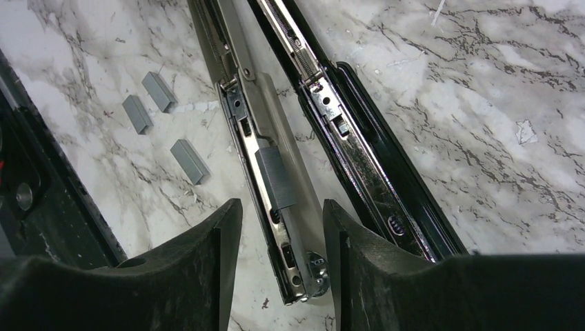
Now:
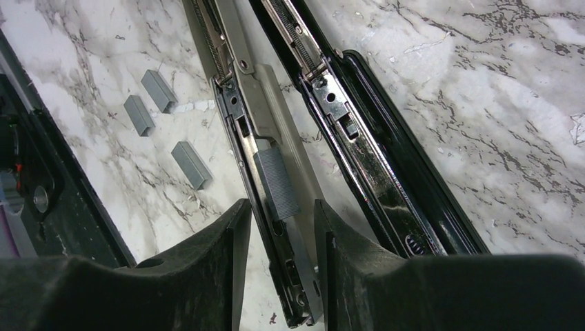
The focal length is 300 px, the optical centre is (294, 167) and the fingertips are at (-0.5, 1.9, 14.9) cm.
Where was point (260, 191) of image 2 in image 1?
[260, 185]
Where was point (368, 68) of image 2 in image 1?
[357, 78]
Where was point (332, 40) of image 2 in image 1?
[327, 52]
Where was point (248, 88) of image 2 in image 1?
[250, 93]
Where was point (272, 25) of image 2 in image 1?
[274, 36]
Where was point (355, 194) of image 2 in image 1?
[344, 185]
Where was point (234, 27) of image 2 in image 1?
[238, 38]
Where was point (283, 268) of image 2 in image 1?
[279, 253]
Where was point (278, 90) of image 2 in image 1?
[275, 96]
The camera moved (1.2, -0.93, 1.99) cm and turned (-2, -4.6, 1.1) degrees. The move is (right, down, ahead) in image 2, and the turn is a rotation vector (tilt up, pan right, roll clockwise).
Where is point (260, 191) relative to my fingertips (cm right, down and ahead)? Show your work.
In image 1: (260, 185)
Lens distortion: small
Without the rotation = (260, 185) rotated by (2, 4.6, -1.1) degrees = (285, 175)
Parallax in x = 285 - 260 = 25 px
Pixels from centre = 285 - 294 = -9 px
Depth = (focal length * move right - pixels from centre * move ahead) / parallax = (300 * 1.2 - (-9) * 1.99) / 25 = (360 - (-17.91)) / 25 = 377.91 / 25 = 15.1 cm
Right of the camera = (x - centre x) * depth / focal length = (260 - 294) * 15.1 / 300 = -1.7 cm
Down from the camera = (y - centre y) * depth / focal length = (191 - 167) * 15.1 / 300 = 1.2 cm
From the fingertips = (right, down, depth) - fingertips = (-1.7, 1.2, 15.1) - (-0.5, 1.9, 14.9) = (-1.2, -0.7, 0.2) cm
Between the fingers? maybe
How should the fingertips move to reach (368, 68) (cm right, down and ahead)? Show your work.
In image 1: (357, 78)
Lens distortion: small, but the parallax is too slight for a reliable depth
Depth ≈ 14.4 cm
Right of the camera = (x - centre x) * depth / focal length = (368 - 294) * 14.4 / 300 = 3.6 cm
Down from the camera = (y - centre y) * depth / focal length = (68 - 167) * 14.4 / 300 = -4.8 cm
From the fingertips = (right, down, depth) - fingertips = (3.6, -4.8, 14.4) - (-0.5, 1.9, 14.9) = (4.1, -6.7, -0.5) cm
Between the fingers? no
